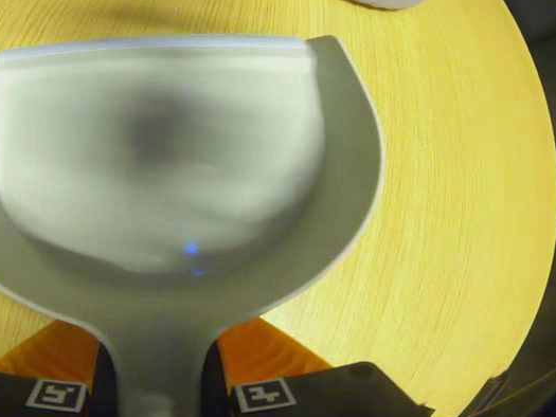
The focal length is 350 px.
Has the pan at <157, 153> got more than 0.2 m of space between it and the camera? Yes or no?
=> no
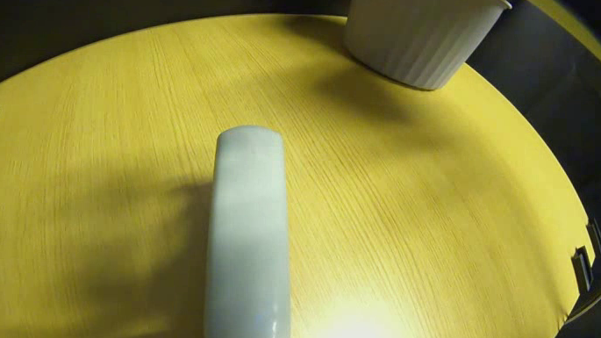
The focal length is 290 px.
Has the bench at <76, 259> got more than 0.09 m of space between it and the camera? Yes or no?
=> yes
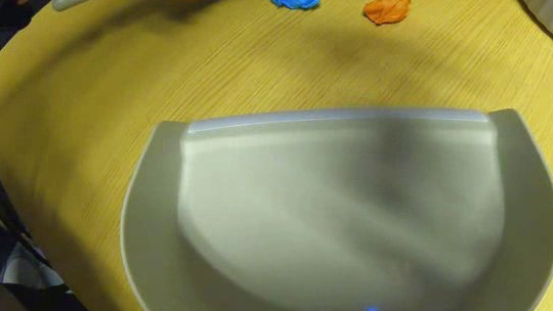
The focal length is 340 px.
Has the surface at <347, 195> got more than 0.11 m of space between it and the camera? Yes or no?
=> yes
